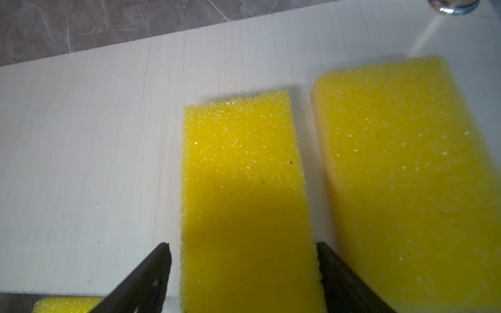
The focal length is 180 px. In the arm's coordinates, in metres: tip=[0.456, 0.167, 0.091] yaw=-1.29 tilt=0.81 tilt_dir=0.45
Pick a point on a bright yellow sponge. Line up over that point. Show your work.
Bright yellow sponge: pixel (249, 263)
Where the gripper would land: (242, 251)
Gap right in the picture ≈ 0.004 m
Gap up in the picture ≈ -0.003 m
Picture right, in the arm's axes = (cos(yaw), sin(yaw)) = (cos(-1.29), sin(-1.29)) = (0.277, -0.961)
Picture up, in the arm's axes = (-sin(yaw), cos(yaw)) = (0.961, 0.277)
Move = gap right * picture right + gap up * picture up = 0.004 * (0.277, -0.961) + (-0.003) * (0.961, 0.277) = (-0.002, -0.005) m
Target = tip + move = (0.456, 0.167) + (-0.002, -0.005) = (0.454, 0.162) m
Length of the move = sqrt((-0.002)^2 + (-0.005)^2) = 0.005 m
Lined up before the move (within 0.02 m)? 0.005 < 0.02, so yes
